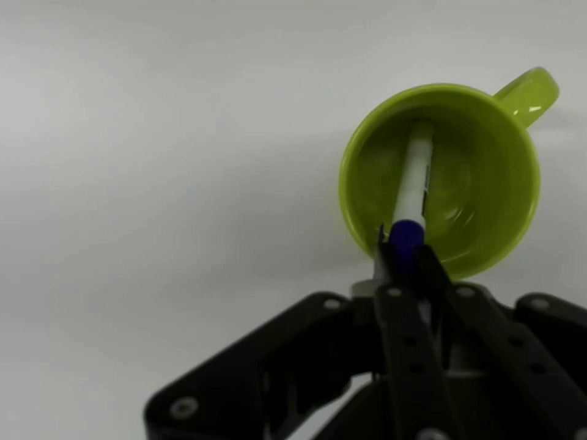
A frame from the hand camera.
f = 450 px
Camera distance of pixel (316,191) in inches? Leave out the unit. 11.5
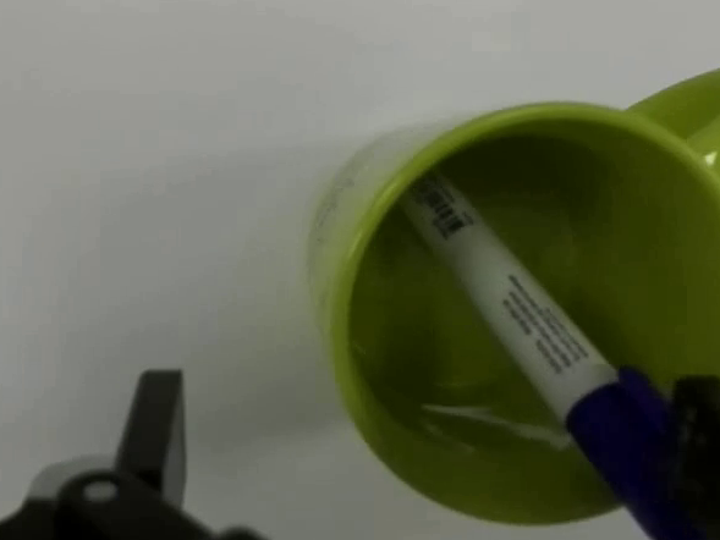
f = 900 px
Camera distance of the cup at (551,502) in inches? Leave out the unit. 7.8
